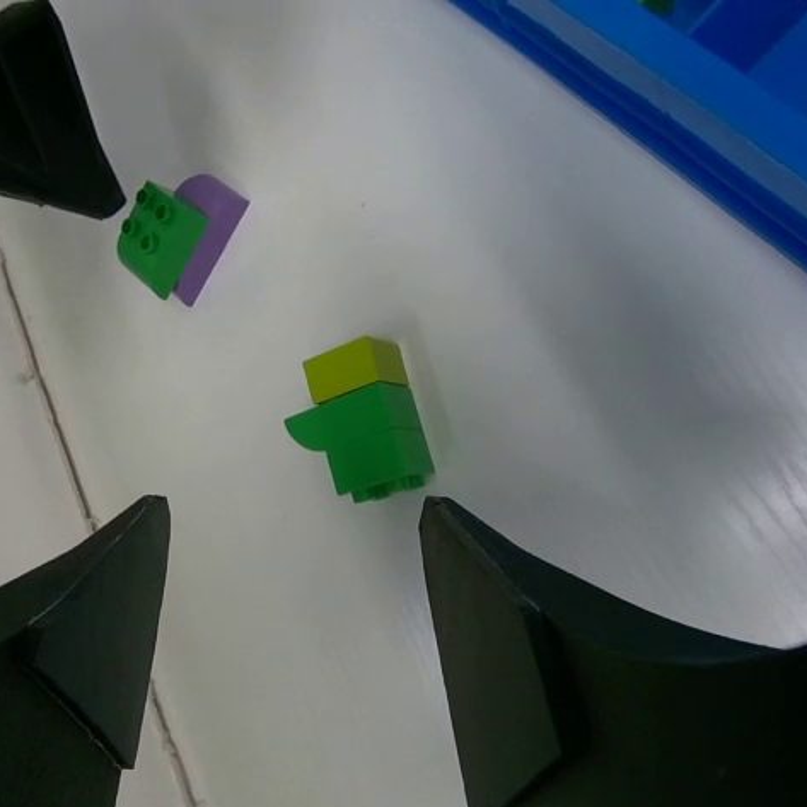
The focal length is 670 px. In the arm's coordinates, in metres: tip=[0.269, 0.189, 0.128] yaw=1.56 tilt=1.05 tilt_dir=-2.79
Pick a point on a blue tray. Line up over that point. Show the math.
Blue tray: pixel (724, 84)
Going straight down, the gripper lands at: (481, 496)
Error right in the image ≈ 0.088 m
Error up in the image ≈ 0.103 m
Image right, in the arm's axes = (cos(yaw), sin(yaw)) = (cos(1.56), sin(1.56)) = (0.011, 1.000)
Image up, in the arm's axes = (-sin(yaw), cos(yaw)) = (-1.000, 0.011)
Move = error right · image right + error up · image up = 0.088 · (0.011, 1.000) + 0.103 · (-1.000, 0.011) = (-0.102, 0.089) m
Goal = tip + move = (0.269, 0.189) + (-0.102, 0.089) = (0.167, 0.278) m
Length of the move = √((-0.102)² + 0.089²) = 0.135 m
Lined up to begin with (within 0.02 m)? 0.135 ≥ 0.02, so no
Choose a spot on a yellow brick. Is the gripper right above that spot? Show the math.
Yellow brick: pixel (364, 362)
Going straight down, the gripper lands at: (481, 496)
Error right in the image ≈ -0.037 m
Error up in the image ≈ 0.054 m
Image right, in the arm's axes = (cos(yaw), sin(yaw)) = (cos(1.56), sin(1.56)) = (0.011, 1.000)
Image up, in the arm's axes = (-sin(yaw), cos(yaw)) = (-1.000, 0.011)
Move = error right · image right + error up · image up = -0.037 · (0.011, 1.000) + 0.054 · (-1.000, 0.011) = (-0.054, -0.036) m
Goal = tip + move = (0.269, 0.189) + (-0.054, -0.036) = (0.215, 0.153) m
Length of the move = √((-0.054)² + (-0.036)²) = 0.065 m
Lined up (within 0.02 m)? 0.065 ≥ 0.02, so no
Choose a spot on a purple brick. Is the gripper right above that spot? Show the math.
Purple brick: pixel (203, 191)
Going straight down, the gripper lands at: (481, 496)
Error right in the image ≈ -0.133 m
Error up in the image ≈ 0.153 m
Image right, in the arm's axes = (cos(yaw), sin(yaw)) = (cos(1.56), sin(1.56)) = (0.011, 1.000)
Image up, in the arm's axes = (-sin(yaw), cos(yaw)) = (-1.000, 0.011)
Move = error right · image right + error up · image up = -0.133 · (0.011, 1.000) + 0.153 · (-1.000, 0.011) = (-0.154, -0.131) m
Goal = tip + move = (0.269, 0.189) + (-0.154, -0.131) = (0.115, 0.058) m
Length of the move = √((-0.154)² + (-0.131)²) = 0.202 m
Lined up (within 0.02 m)? 0.202 ≥ 0.02, so no
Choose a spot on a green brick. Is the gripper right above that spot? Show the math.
Green brick: pixel (162, 231)
Going straight down, the gripper lands at: (481, 496)
Error right in the image ≈ -0.138 m
Error up in the image ≈ 0.126 m
Image right, in the arm's axes = (cos(yaw), sin(yaw)) = (cos(1.56), sin(1.56)) = (0.011, 1.000)
Image up, in the arm's axes = (-sin(yaw), cos(yaw)) = (-1.000, 0.011)
Move = error right · image right + error up · image up = -0.138 · (0.011, 1.000) + 0.126 · (-1.000, 0.011) = (-0.128, -0.137) m
Goal = tip + move = (0.269, 0.189) + (-0.128, -0.137) = (0.141, 0.052) m
Length of the move = √((-0.128)² + (-0.137)²) = 0.187 m
Lined up (within 0.02 m)? 0.187 ≥ 0.02, so no
